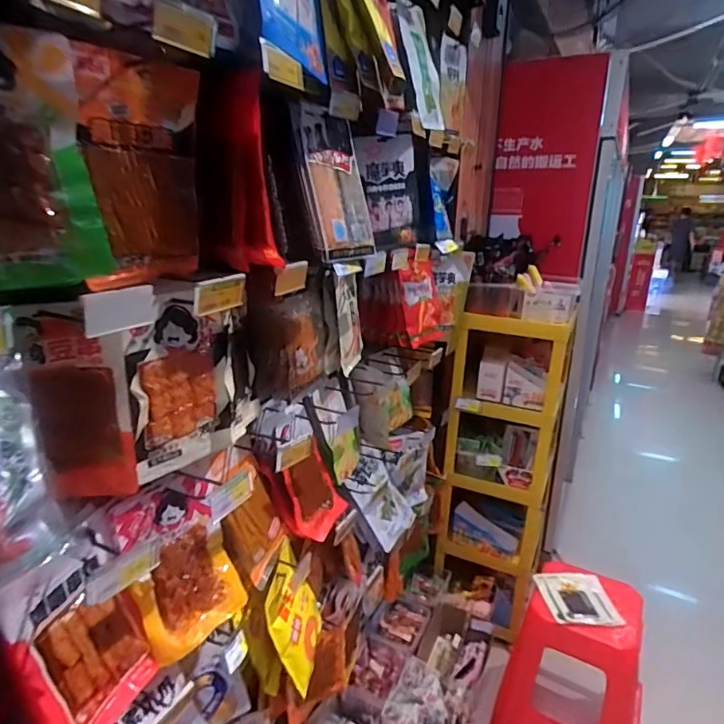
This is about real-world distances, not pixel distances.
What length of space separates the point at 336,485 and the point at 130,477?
630 millimetres

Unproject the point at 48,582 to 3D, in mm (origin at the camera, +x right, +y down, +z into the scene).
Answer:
(-389, 274, 629)

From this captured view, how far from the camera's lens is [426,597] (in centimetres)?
187.3

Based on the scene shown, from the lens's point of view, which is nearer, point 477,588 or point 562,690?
point 562,690

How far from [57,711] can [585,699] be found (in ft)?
4.598

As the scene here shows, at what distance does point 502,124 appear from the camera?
6.645 ft

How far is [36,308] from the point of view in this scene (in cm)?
57.8

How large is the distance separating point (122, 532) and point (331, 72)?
0.774 m

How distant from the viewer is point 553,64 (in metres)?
1.852

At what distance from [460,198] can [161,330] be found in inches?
48.90

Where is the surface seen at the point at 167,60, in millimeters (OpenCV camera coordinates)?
(-238, -368, 618)

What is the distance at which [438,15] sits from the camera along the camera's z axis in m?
1.171

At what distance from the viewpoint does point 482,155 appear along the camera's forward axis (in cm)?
181.8

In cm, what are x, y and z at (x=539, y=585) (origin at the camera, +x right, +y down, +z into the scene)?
(53.3, 67.2, 152.2)

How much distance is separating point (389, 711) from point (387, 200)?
1.348m

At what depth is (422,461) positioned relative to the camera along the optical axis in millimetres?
1660

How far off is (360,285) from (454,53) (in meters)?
0.685

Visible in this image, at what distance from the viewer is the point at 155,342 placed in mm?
687

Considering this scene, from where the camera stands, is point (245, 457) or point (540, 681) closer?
point (245, 457)

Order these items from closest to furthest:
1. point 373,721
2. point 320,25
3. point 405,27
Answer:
point 320,25, point 405,27, point 373,721

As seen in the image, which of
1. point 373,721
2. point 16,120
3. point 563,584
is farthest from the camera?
point 563,584

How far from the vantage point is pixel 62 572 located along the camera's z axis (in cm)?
64.5
